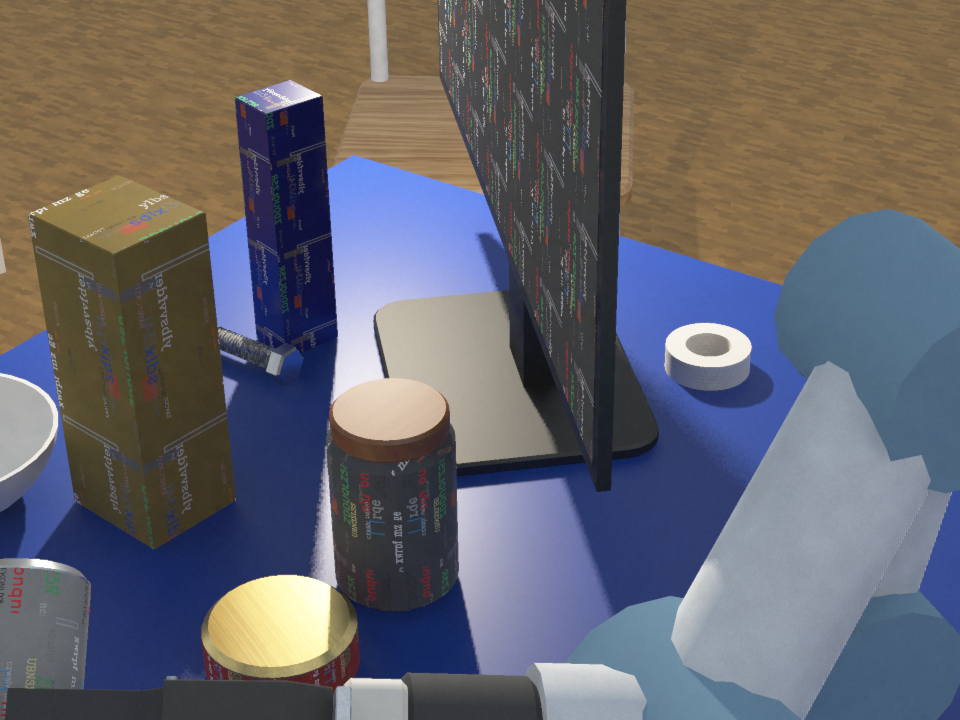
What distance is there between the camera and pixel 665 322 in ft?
4.28

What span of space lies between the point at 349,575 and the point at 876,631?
0.34 meters

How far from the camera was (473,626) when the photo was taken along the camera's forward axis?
1.02 metres

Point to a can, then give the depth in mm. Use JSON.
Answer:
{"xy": [282, 633], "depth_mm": 961}

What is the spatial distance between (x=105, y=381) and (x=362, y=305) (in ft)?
1.07

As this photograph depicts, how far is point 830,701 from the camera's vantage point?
2.648 ft

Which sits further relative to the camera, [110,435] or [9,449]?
[9,449]

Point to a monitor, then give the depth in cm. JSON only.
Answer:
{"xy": [555, 239], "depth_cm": 98.6}

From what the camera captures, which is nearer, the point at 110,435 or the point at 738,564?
the point at 738,564

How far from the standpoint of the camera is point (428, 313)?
1301 millimetres

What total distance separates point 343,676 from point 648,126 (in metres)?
2.96

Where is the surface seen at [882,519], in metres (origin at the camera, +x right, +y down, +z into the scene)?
(0.168, 0.067, 0.744)

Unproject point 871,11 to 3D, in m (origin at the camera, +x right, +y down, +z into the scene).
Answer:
(0.962, -0.857, 4.376)

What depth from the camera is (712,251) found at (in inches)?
131.14

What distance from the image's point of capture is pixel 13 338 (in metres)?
3.09

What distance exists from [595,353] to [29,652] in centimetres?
33.5

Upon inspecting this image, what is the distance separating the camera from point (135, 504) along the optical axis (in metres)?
1.07

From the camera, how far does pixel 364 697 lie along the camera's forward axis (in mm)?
708

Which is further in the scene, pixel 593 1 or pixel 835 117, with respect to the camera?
pixel 835 117
